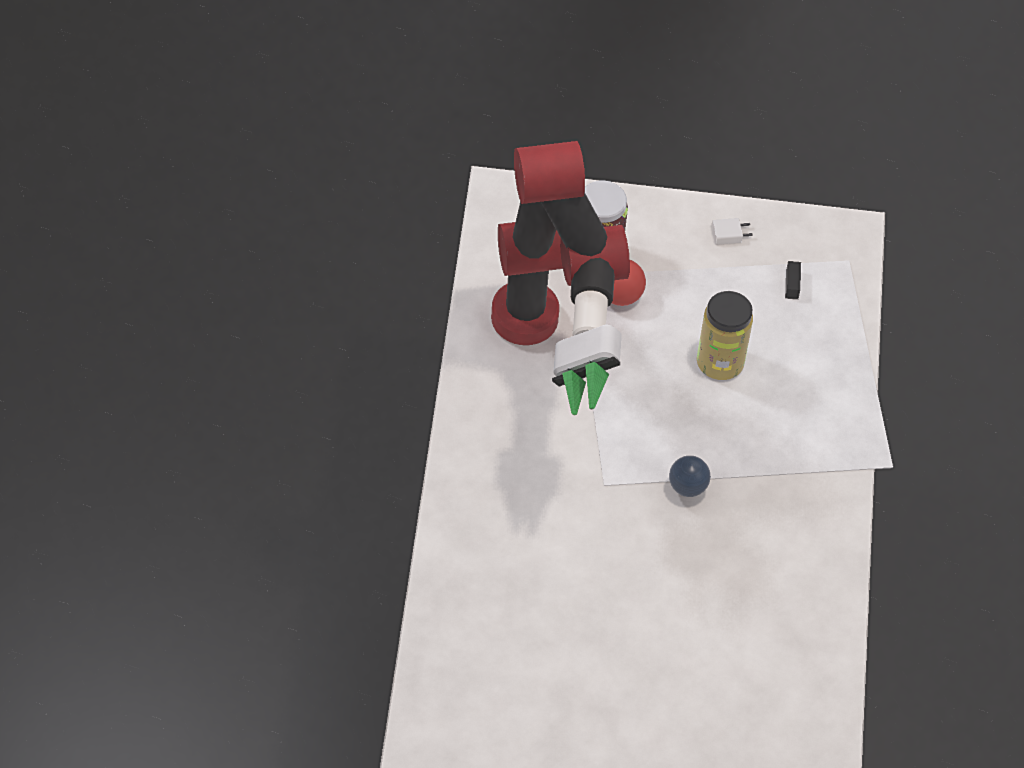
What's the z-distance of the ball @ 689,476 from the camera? 3.75 m
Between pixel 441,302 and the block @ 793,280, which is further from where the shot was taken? Pixel 441,302
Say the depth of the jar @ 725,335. 3.81 m
